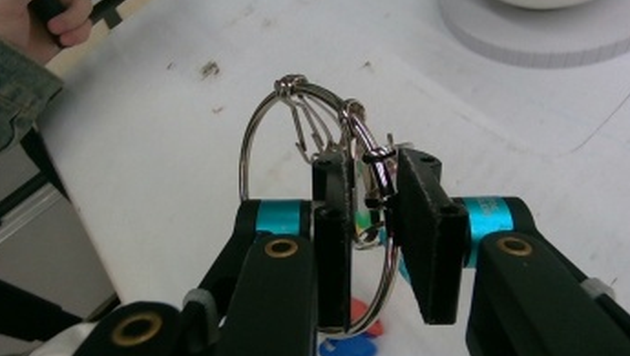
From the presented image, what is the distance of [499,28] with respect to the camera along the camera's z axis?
0.930ft

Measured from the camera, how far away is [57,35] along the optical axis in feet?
1.223

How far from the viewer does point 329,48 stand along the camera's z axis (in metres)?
0.347

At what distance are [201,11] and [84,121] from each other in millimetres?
168

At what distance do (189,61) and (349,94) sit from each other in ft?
0.600

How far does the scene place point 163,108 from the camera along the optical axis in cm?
37.8

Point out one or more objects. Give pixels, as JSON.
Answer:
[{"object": "key ring", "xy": [360, 178]}]

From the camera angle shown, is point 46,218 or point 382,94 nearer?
point 382,94

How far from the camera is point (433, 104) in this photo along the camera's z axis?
28.6 centimetres

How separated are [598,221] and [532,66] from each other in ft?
0.390

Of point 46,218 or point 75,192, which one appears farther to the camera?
point 46,218

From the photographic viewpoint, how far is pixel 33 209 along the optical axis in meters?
1.379

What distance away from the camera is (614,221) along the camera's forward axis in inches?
8.44

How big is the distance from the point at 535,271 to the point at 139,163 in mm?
348

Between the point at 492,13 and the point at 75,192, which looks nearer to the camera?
the point at 492,13

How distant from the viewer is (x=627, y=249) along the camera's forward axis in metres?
0.206

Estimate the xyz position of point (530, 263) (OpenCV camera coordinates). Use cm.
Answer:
(3.6, 1.4, 6.5)

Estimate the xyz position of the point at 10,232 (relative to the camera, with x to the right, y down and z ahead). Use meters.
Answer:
(-1.016, 0.182, 1.358)
